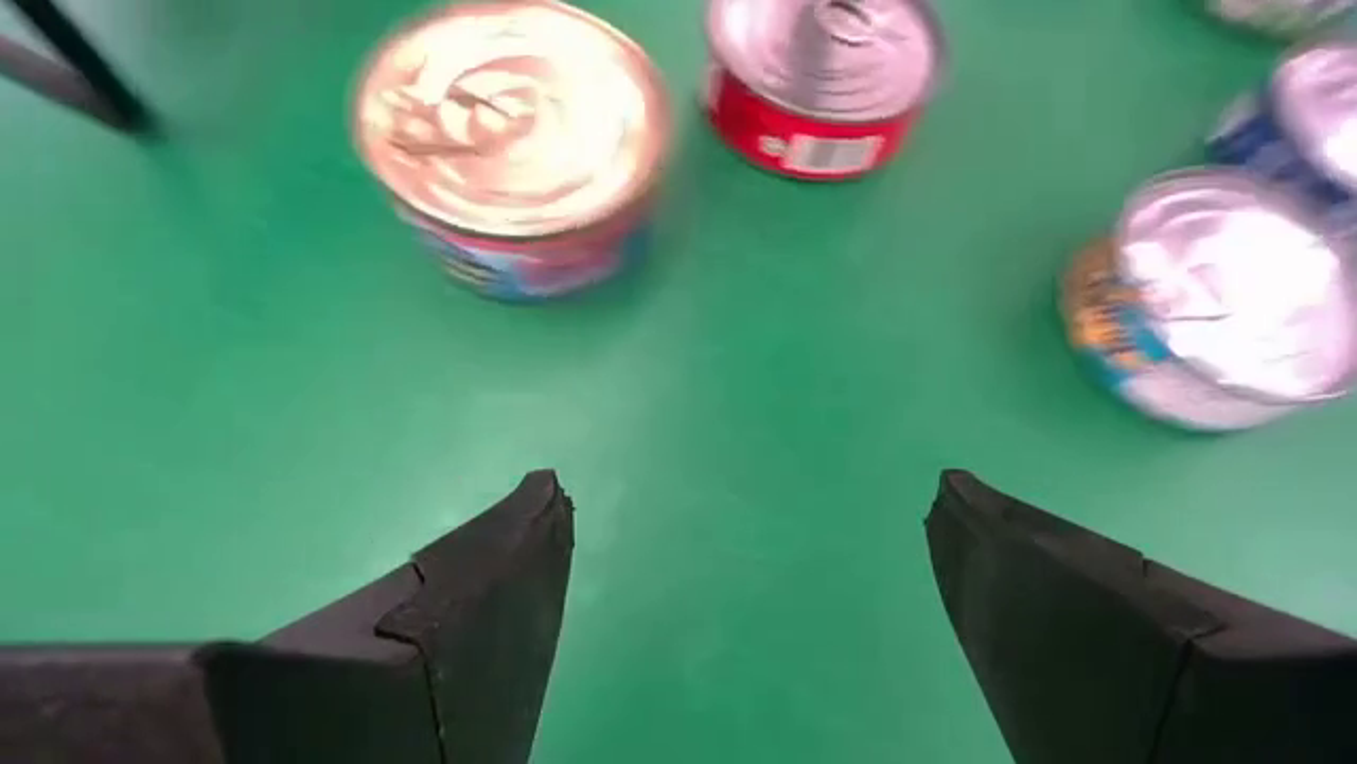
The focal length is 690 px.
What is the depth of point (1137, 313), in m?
0.212
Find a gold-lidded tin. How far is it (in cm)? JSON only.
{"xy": [509, 139], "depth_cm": 18.8}
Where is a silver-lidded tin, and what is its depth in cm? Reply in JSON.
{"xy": [1220, 298], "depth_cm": 21.6}
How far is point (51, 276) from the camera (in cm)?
20.2
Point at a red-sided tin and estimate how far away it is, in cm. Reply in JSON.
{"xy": [821, 79], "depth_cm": 23.0}
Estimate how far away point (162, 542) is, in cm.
17.9
